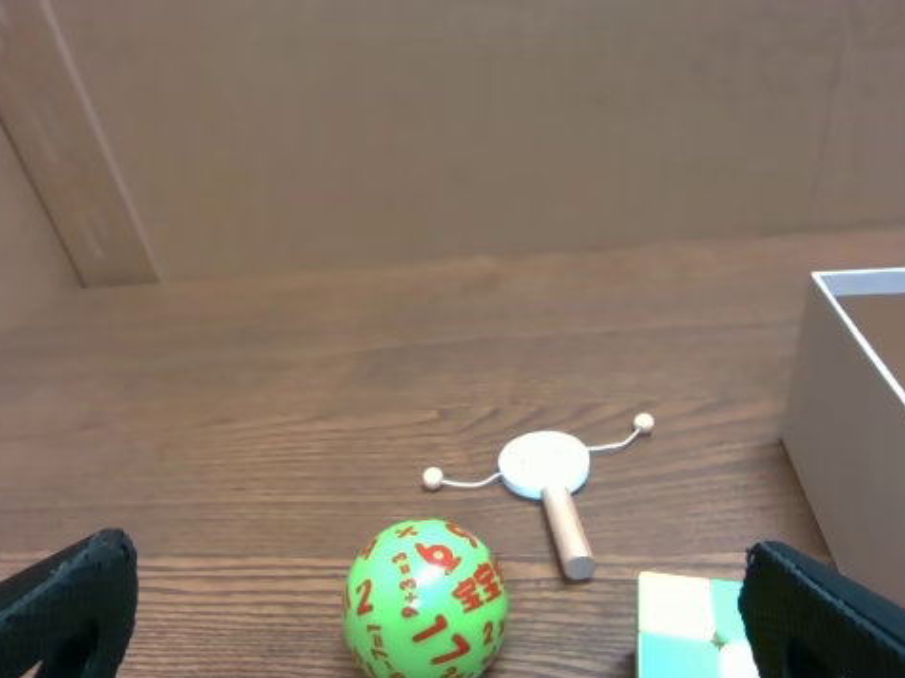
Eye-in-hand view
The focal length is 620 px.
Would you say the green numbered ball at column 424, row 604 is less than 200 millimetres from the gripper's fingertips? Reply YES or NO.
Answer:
YES.
